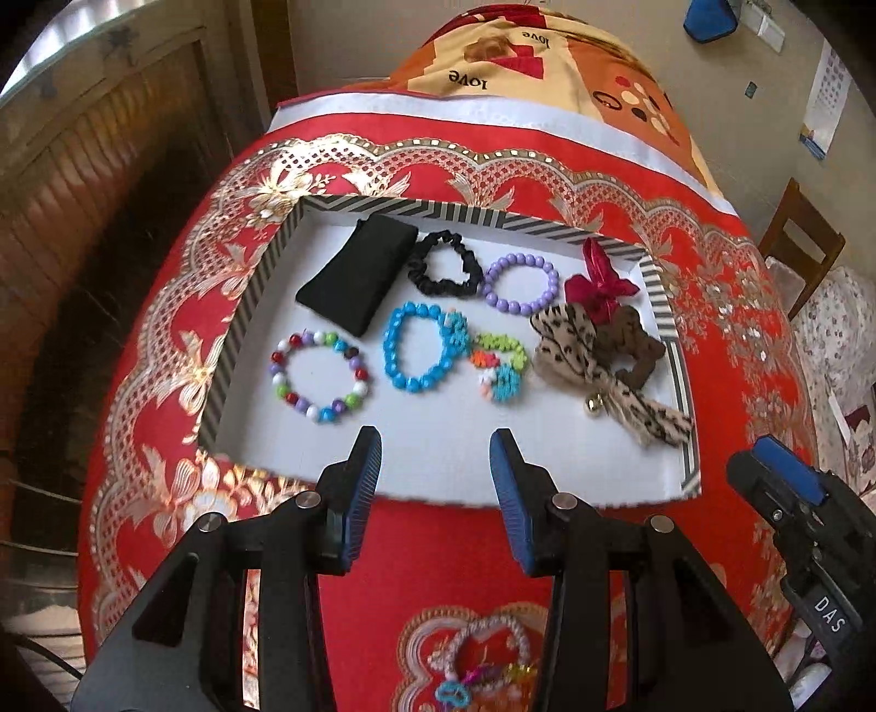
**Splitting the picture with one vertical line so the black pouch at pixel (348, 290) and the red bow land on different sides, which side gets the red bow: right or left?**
right

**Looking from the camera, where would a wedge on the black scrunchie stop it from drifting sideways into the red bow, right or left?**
right

